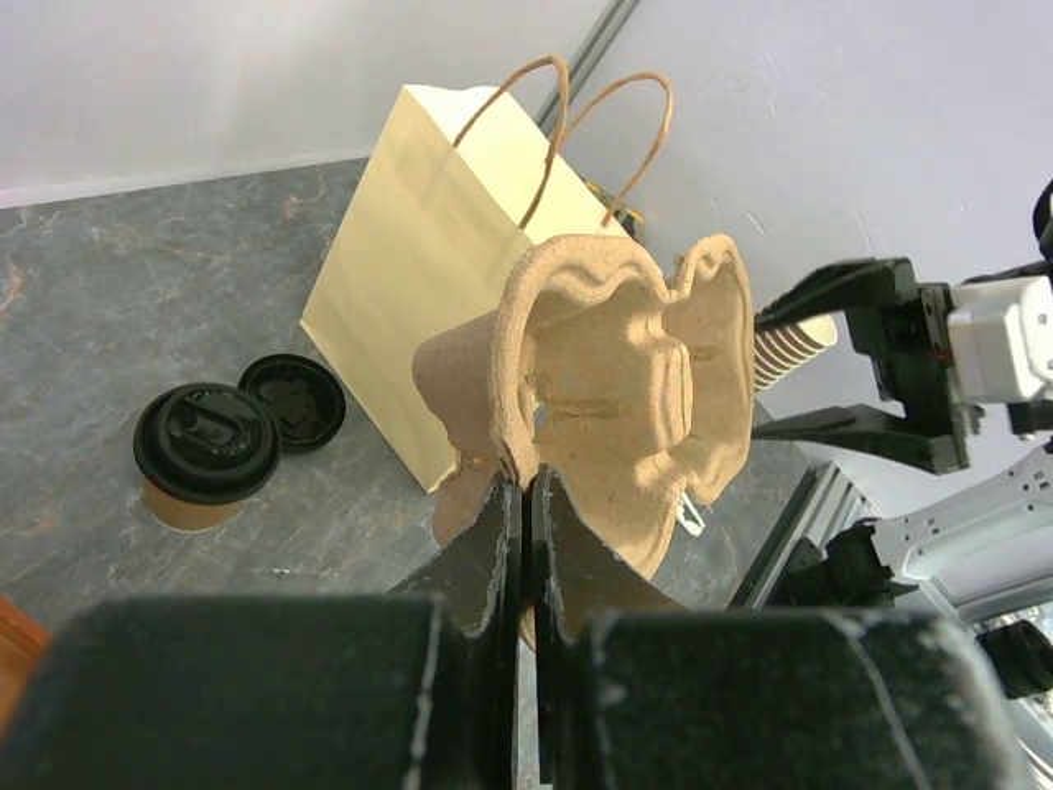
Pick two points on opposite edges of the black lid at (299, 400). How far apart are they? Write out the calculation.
Real size: about 8.9 cm
Endpoints: (268, 356), (328, 441)
Size in the image = sqrt((328 - 268)^2 + (441 - 356)^2) = 104 px
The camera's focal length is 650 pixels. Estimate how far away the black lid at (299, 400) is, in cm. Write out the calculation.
Depth = focal length * real size / size in the image = 650 * 8.9 / 104 = 55.6 cm
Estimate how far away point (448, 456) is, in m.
0.564
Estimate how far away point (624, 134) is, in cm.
102.1
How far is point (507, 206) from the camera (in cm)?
43.9
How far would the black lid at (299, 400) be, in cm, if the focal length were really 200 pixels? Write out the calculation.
Depth = focal length * real size / size in the image = 200 * 8.9 / 104 = 17.1 cm
